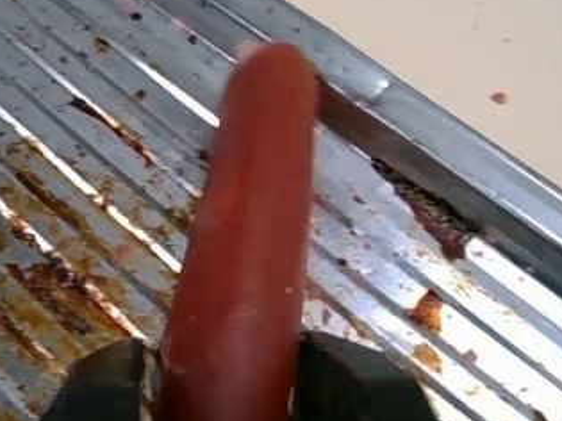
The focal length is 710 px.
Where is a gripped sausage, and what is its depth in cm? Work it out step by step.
Position in the image: (218, 357)
Opposite edges: (162, 355), (295, 370)
Apparent span = sqrt((295 - 162)^2 + (370 - 355)^2) = 134 px
True span ≈ 1.8 cm
Distance from the camera = focal length * true span / apparent span = 710 * 1.8 / 134 = 9.5 cm
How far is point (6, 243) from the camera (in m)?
0.126
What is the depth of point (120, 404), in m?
0.079
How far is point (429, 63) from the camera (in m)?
0.141
